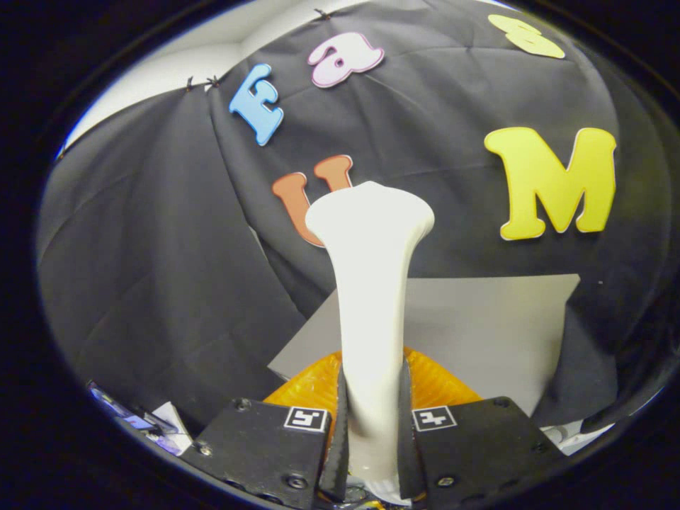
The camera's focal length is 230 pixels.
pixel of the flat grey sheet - (484, 326)
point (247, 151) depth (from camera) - 64 cm.
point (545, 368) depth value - 15 cm.
